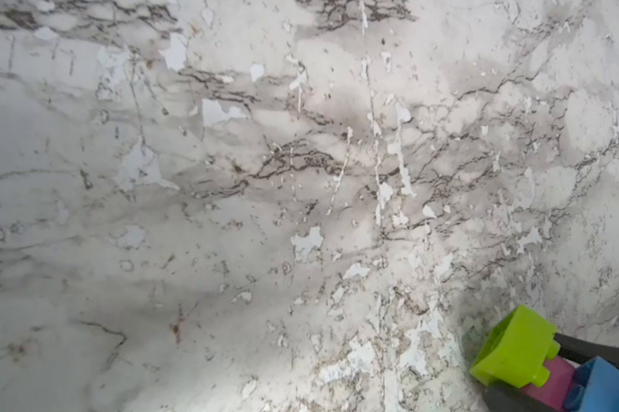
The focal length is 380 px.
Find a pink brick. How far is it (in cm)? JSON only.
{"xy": [550, 394], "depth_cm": 17.4}
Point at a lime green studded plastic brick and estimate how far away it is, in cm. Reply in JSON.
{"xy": [520, 345], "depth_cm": 17.6}
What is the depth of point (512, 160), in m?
0.229
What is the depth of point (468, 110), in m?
0.212
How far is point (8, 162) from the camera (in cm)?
11.2
